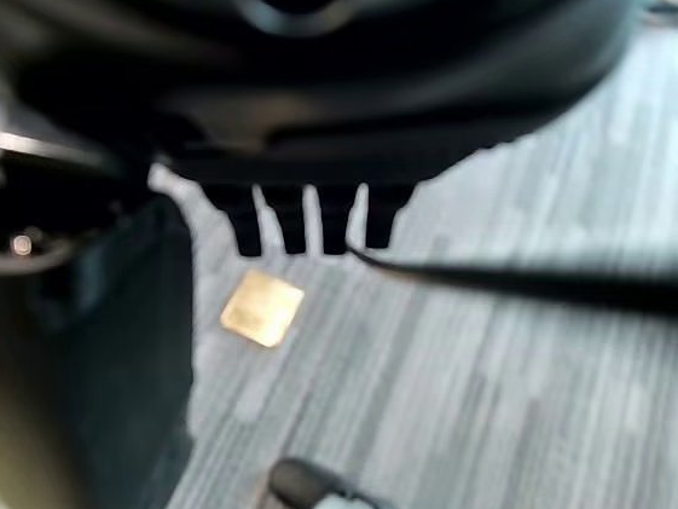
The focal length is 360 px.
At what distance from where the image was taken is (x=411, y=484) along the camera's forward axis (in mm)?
570

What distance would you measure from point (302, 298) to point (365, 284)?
119 mm

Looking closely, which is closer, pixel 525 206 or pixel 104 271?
pixel 104 271

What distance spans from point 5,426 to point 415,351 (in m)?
0.618

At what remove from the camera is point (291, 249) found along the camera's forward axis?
0.142m

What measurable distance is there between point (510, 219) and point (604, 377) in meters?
0.336

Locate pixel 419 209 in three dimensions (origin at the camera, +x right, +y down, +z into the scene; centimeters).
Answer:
(17.4, -9.6, 79.0)

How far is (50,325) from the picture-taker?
0.204ft

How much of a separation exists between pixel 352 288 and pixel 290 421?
0.815 feet

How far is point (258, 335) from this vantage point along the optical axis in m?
0.644

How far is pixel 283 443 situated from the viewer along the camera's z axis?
577 mm

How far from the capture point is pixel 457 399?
0.622 m

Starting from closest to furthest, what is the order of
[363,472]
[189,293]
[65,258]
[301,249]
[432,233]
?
[65,258]
[189,293]
[301,249]
[363,472]
[432,233]

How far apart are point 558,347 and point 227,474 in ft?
1.982

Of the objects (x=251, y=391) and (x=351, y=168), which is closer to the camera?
(x=351, y=168)

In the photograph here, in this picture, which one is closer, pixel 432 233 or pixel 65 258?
pixel 65 258

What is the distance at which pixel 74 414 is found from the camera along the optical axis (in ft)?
0.230

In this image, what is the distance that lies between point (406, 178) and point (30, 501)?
109mm

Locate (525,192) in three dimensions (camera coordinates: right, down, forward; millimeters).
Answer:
(404, -134, 803)

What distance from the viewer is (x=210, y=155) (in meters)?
0.067

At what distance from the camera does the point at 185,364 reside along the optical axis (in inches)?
3.74

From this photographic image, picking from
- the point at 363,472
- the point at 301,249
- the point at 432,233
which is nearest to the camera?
the point at 301,249

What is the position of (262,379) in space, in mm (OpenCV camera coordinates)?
(-130, 212, 616)
